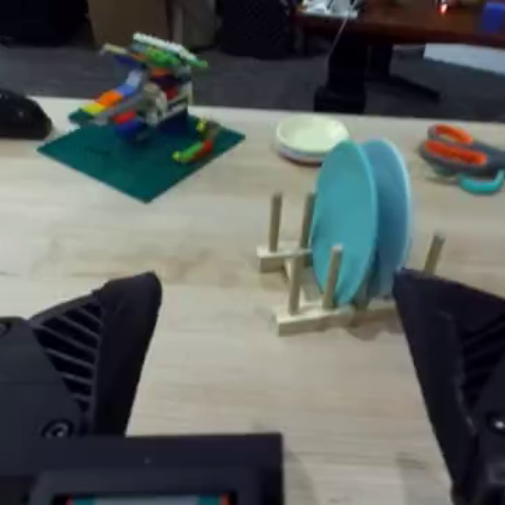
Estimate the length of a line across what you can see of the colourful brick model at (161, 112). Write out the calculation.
Physical span ≈ 15.4 cm
Edge pixels: (112, 185), (198, 58)
Span in pixels = √((198 − 112)² + (185 − 58)²) = 153 px
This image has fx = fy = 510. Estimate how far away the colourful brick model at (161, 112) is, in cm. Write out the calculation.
Distance from the camera = focal length × physical span / span in pixels = 510 × 15.4 / 153 = 51.3 cm
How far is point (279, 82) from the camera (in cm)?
285.8
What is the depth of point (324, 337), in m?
0.37
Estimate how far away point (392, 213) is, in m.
0.33
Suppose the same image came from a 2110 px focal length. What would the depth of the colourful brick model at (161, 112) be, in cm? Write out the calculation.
Distance from the camera = focal length × physical span / span in pixels = 2110 × 15.4 / 153 = 212.4 cm
